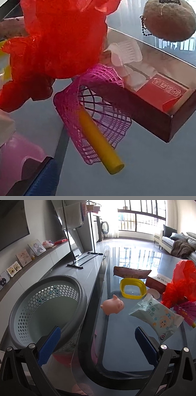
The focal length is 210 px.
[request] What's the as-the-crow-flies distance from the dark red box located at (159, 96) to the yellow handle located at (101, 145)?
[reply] approx. 5.4 cm
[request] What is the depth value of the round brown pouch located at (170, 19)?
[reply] approx. 20.3 cm
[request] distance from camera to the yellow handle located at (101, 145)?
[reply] approx. 15.0 cm
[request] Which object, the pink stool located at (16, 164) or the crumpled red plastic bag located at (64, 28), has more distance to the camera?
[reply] the pink stool
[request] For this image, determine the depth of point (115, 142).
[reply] approx. 15.9 cm
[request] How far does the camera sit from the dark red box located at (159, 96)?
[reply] approx. 14.0 cm
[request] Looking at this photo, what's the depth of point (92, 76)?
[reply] approx. 14.7 cm
